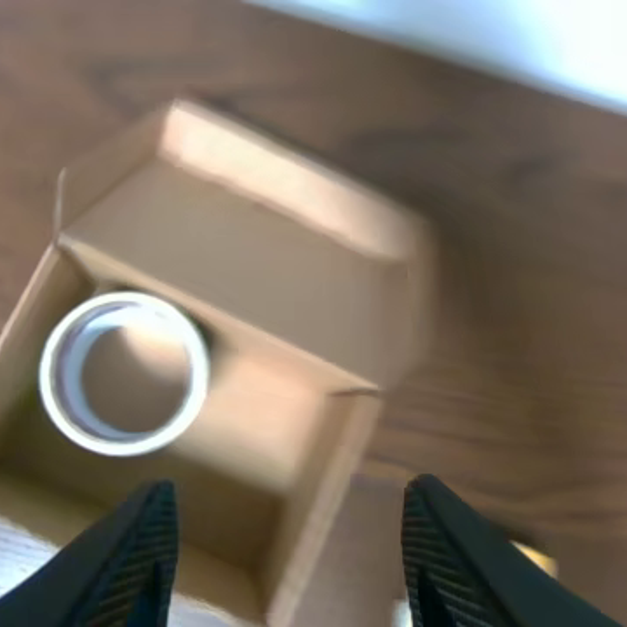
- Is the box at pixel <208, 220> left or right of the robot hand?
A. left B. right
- A
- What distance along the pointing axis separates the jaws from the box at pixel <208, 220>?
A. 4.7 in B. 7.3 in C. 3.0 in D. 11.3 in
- D
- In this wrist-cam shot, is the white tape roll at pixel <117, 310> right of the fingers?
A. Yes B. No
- B
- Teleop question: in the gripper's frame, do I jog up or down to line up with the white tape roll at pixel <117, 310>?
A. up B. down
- B
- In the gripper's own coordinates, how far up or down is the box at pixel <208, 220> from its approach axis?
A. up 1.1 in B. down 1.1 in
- B
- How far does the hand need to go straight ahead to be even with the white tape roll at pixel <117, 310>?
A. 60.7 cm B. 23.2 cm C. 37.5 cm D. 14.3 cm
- B
